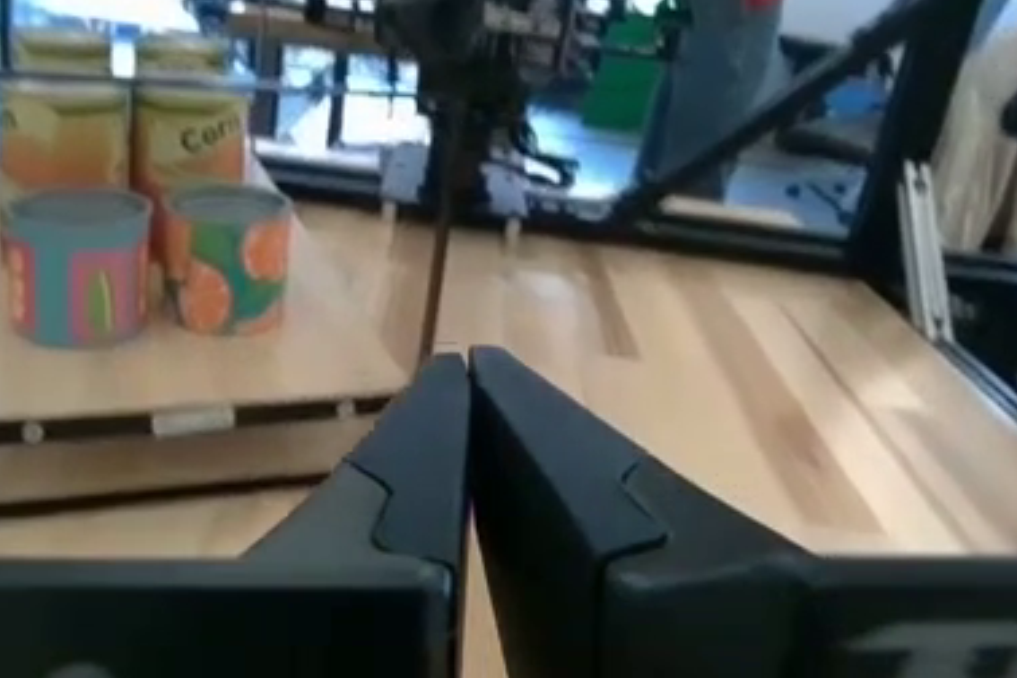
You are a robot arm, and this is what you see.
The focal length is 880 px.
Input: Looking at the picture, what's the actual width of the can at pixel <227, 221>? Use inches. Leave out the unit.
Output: 2.2
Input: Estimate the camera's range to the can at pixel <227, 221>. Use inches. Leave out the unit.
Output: 16.3
